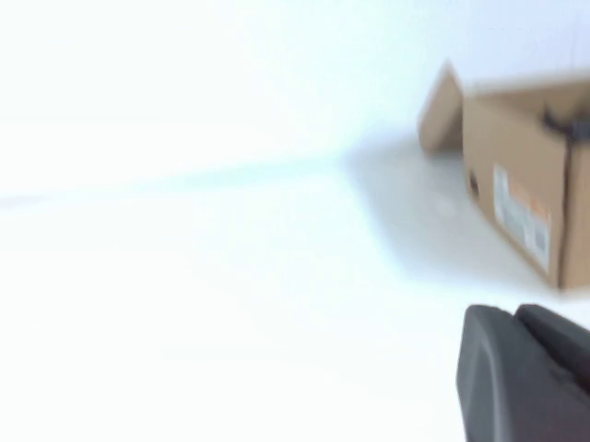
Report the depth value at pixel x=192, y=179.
~25.8 inches.
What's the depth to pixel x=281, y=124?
~25.2 inches.
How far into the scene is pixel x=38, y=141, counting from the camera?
~24.4 inches.
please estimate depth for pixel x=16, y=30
~22.3 inches.
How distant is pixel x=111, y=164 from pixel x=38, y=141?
~3.1 inches.
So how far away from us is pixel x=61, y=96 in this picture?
~23.6 inches.
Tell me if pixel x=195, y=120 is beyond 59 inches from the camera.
No.
